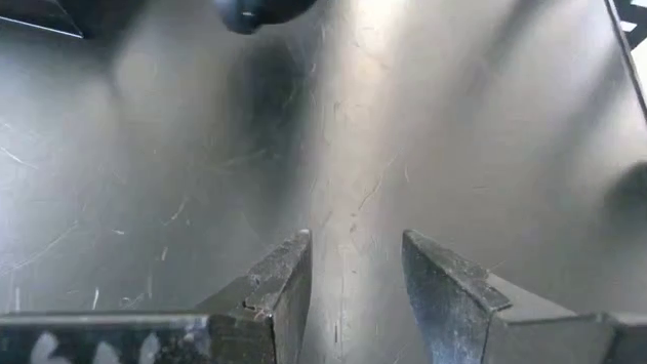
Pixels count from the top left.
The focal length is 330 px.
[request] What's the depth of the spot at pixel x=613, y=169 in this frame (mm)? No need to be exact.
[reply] 287 mm
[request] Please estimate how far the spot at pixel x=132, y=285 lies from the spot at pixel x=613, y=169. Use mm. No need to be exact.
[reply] 390 mm
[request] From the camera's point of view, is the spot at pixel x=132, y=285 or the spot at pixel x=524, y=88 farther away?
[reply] the spot at pixel x=524, y=88
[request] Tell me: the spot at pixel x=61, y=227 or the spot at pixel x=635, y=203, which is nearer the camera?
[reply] the spot at pixel x=61, y=227
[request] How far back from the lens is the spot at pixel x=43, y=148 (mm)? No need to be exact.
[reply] 235 mm
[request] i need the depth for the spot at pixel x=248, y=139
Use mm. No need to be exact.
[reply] 257 mm
